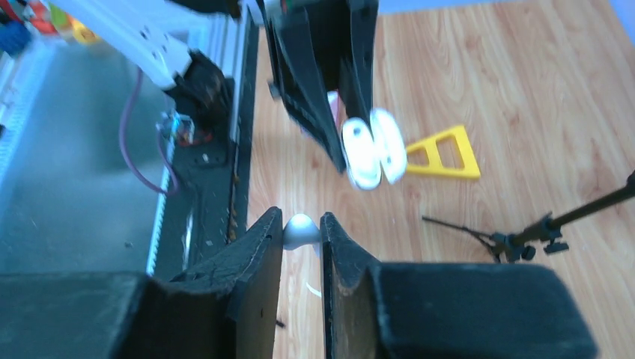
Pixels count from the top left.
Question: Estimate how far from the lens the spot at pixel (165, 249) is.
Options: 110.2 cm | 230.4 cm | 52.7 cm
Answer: 52.7 cm

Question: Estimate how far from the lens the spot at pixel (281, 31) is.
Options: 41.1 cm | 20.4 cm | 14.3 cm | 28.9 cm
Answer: 20.4 cm

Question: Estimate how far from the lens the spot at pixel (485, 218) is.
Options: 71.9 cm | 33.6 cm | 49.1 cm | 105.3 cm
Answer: 49.1 cm

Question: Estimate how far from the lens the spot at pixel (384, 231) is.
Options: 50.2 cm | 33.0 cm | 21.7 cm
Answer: 50.2 cm

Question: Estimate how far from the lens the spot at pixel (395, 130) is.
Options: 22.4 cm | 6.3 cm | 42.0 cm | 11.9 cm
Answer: 22.4 cm

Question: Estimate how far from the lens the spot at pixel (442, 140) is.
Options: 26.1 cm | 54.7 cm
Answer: 54.7 cm

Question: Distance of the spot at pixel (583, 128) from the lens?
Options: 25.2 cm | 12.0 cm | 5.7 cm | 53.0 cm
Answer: 53.0 cm

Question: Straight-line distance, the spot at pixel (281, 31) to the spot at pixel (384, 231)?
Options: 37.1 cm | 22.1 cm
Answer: 37.1 cm

